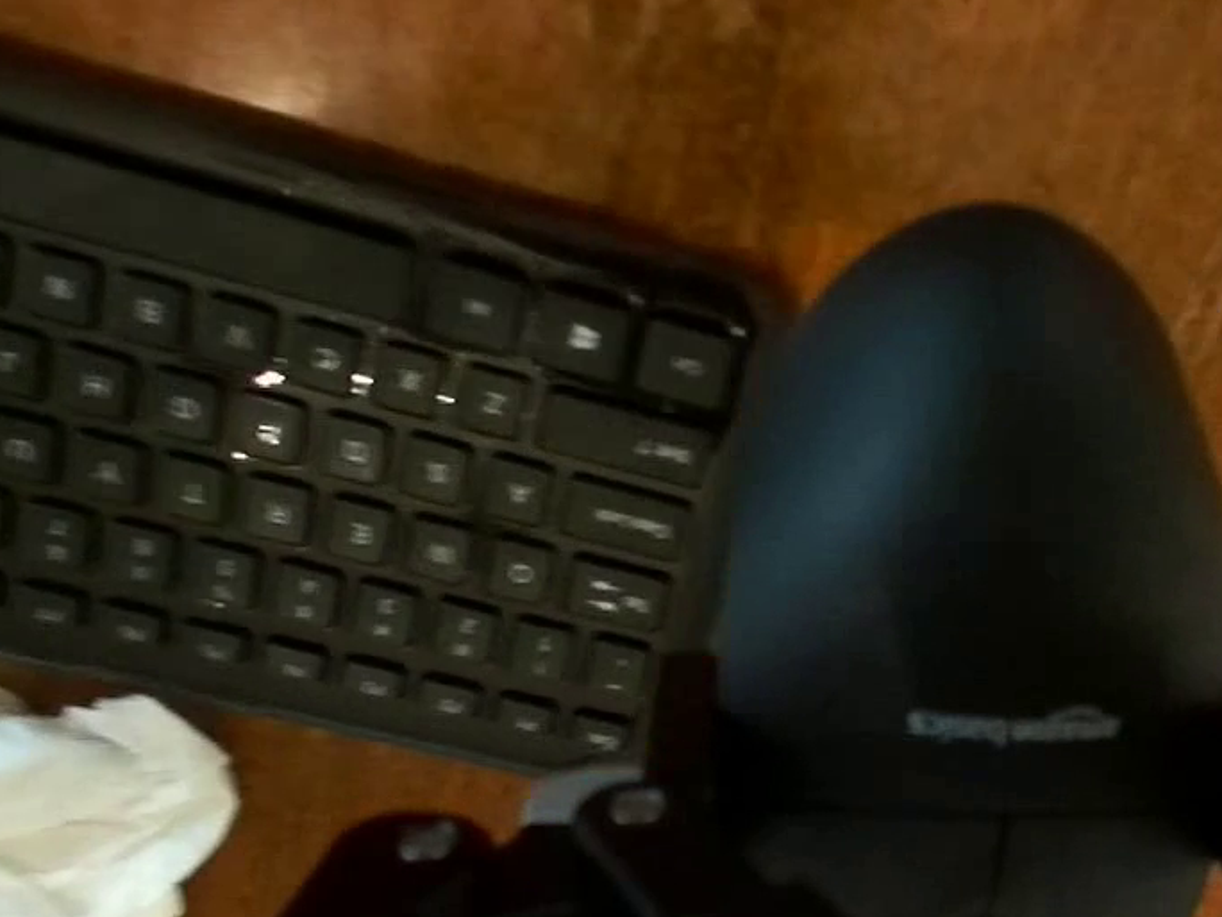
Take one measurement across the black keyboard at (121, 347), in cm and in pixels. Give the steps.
Physical size ≈ 13.5 cm
Edges: (52, 664), (178, 95)
Apparent size = √((178 - 52)² + (664 - 95)²) = 583 px
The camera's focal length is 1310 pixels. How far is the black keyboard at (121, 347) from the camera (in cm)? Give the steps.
Distance from the camera = focal length · physical size / apparent size = 1310 · 13.5 / 583 = 30.3 cm
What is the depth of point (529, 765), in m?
0.33
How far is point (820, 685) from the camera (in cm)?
13.6
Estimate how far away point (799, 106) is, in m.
0.29
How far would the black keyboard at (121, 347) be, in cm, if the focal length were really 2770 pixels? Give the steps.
Distance from the camera = focal length · physical size / apparent size = 2770 · 13.5 / 583 = 64.1 cm
